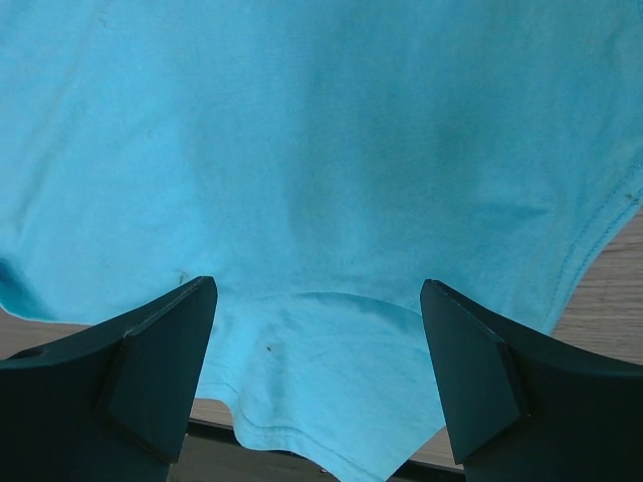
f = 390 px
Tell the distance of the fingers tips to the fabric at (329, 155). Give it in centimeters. ~7.1 cm
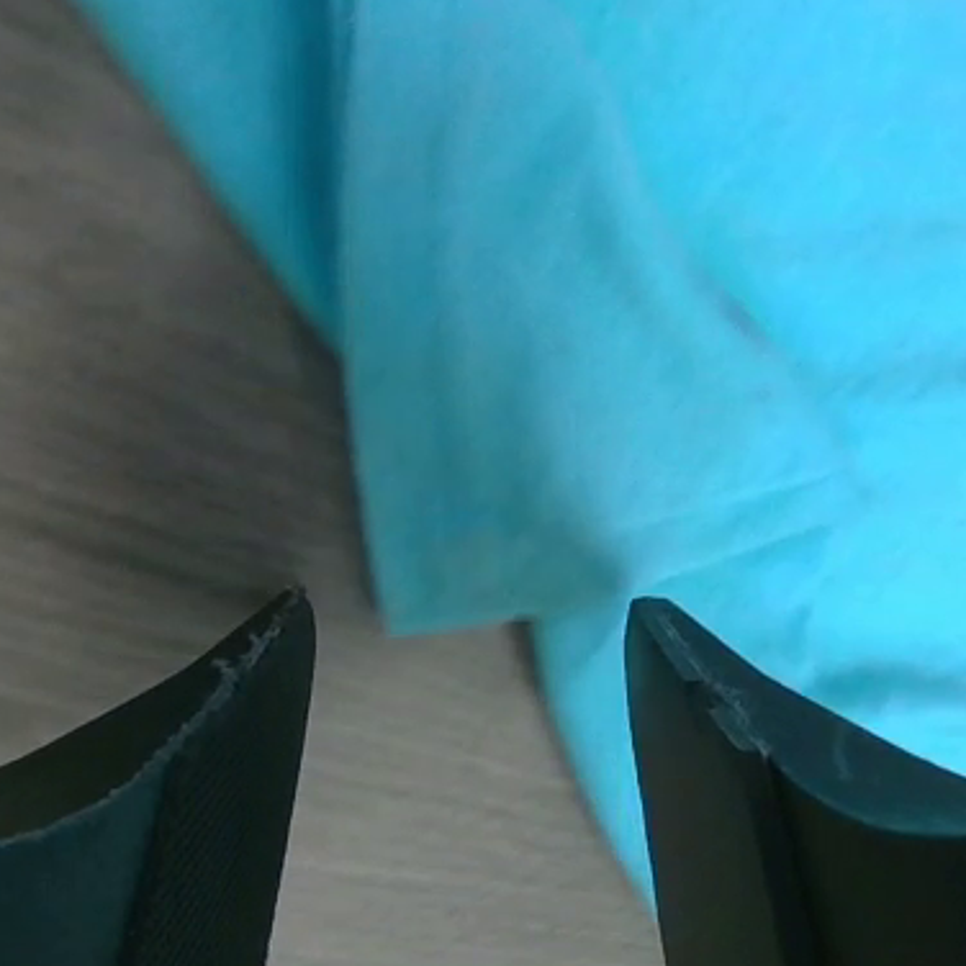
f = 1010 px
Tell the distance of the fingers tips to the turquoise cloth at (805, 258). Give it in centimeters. ~8.4 cm
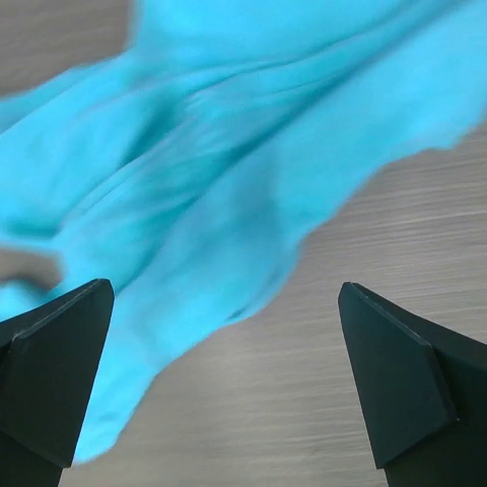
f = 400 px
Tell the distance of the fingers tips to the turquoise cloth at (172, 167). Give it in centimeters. ~13.4 cm
